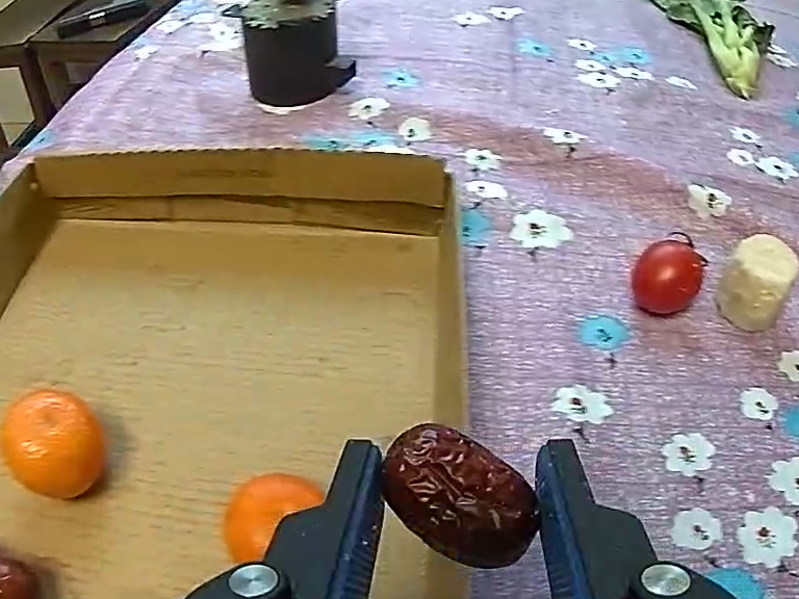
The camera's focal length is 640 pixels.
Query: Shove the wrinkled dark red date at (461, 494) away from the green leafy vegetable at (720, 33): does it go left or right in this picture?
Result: Left
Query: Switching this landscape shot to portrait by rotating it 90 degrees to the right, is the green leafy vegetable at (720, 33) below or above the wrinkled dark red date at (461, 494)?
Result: Below
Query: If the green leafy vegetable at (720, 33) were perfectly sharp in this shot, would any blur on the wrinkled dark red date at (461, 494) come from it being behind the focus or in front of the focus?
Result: In front of the focus
